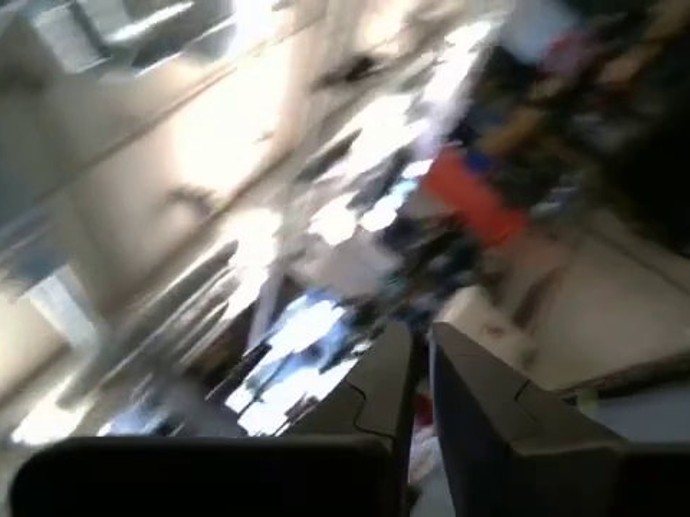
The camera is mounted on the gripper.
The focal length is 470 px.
1. Pixel (x=148, y=112) or pixel (x=322, y=61), farther from camera?
pixel (x=322, y=61)
2. Which of pixel (x=477, y=440) and pixel (x=568, y=359) is at the front, depth-wise?
pixel (x=477, y=440)
3. In the actual world, pixel (x=322, y=61) is how far from pixel (x=568, y=359), in metres?
about 2.90 metres
4. Please tell me the depth of pixel (x=164, y=303) as seen from the camera. Measure in metres.
about 3.97 metres
5. What's the as-the-crow-flies distance from pixel (x=477, y=440) to pixel (x=164, y=303), in metres?
about 4.19 metres
6. I'd like to know which is nearer the camera: pixel (x=673, y=207) or pixel (x=20, y=287).
pixel (x=673, y=207)
7. Next, the distance between pixel (x=673, y=207) and pixel (x=20, y=287). Measure in metres.
about 3.68 metres
